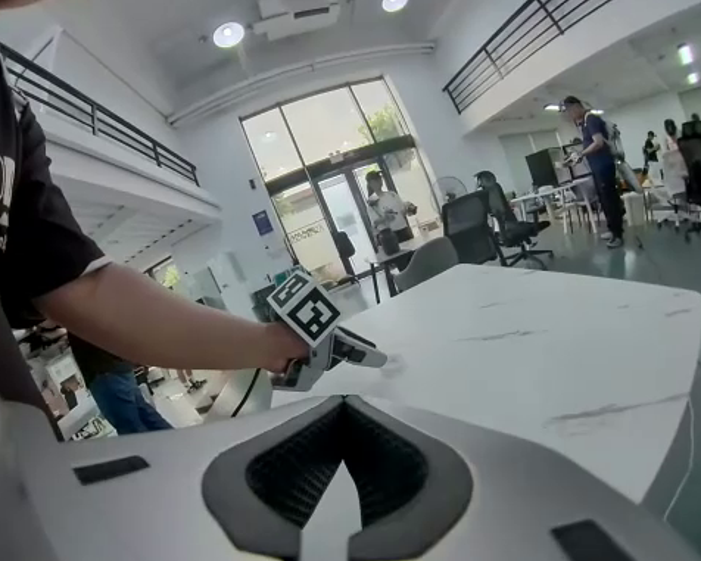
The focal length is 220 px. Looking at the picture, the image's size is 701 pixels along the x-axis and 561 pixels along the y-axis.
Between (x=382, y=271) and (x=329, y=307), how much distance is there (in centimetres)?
464.2

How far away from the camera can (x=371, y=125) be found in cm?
460.4

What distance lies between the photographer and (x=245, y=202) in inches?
167.62

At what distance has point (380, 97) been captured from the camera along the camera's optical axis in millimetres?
4553

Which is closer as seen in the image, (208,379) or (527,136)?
(208,379)

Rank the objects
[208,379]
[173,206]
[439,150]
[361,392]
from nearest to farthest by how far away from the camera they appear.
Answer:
[361,392]
[173,206]
[208,379]
[439,150]

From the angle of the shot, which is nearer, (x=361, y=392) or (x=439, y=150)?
(x=361, y=392)

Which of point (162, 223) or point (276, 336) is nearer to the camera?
point (276, 336)

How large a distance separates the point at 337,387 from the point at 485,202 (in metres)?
1.868

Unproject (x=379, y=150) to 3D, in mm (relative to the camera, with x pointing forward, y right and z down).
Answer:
(4662, 648, -2943)

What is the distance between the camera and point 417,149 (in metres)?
4.735

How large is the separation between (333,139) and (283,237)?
2.491 m

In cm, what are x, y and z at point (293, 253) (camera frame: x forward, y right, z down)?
(464.3, -120.4, -57.0)

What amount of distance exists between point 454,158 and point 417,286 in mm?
5366

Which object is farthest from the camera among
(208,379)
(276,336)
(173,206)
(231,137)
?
(231,137)

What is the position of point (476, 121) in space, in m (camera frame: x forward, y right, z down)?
(4.094, 2.845, -3.648)

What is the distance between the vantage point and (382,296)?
3.370 meters

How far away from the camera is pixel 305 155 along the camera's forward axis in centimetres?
449.7

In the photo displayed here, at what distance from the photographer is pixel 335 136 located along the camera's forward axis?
453.6 cm

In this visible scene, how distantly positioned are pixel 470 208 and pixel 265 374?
2608mm

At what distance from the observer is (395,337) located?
0.485 meters

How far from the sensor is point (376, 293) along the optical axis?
2.413 m

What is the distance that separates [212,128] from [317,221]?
3.203 m
